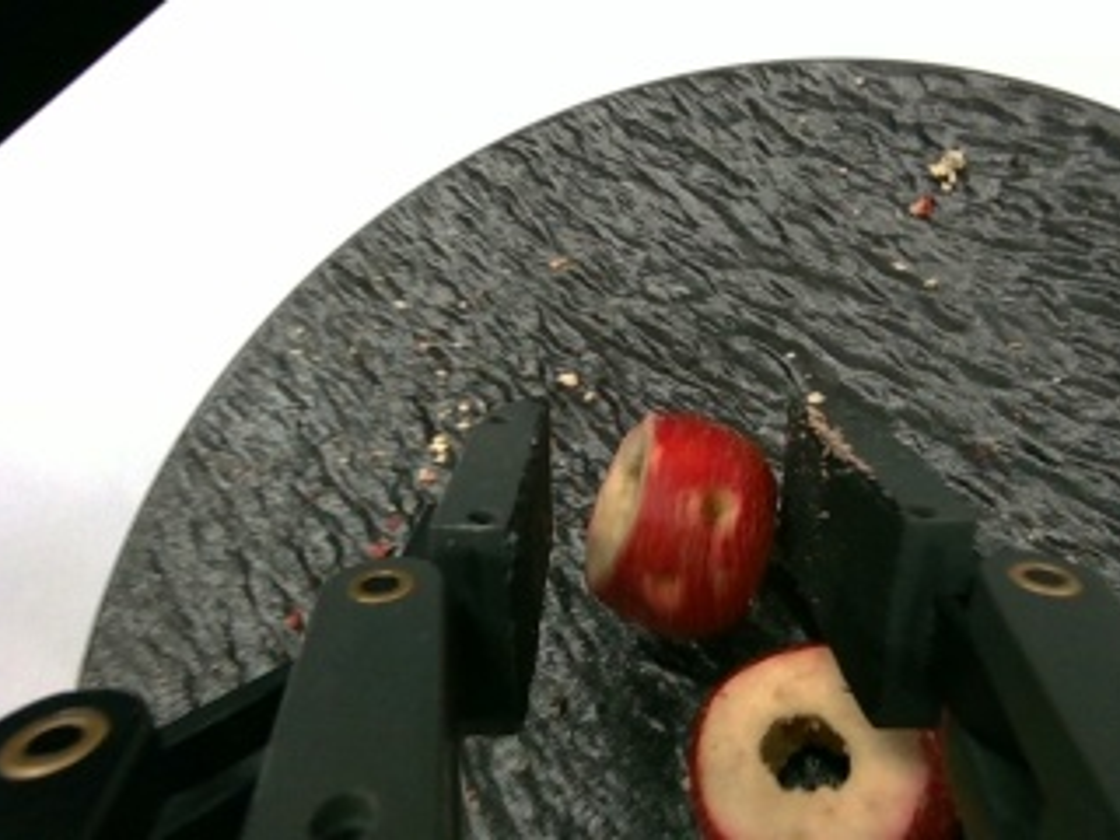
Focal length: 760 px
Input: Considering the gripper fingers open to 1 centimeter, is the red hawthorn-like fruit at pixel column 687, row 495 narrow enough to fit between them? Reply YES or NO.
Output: NO
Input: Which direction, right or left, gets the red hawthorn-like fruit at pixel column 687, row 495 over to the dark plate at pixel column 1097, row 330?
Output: right
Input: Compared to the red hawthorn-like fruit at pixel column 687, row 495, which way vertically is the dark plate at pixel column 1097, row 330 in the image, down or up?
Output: up
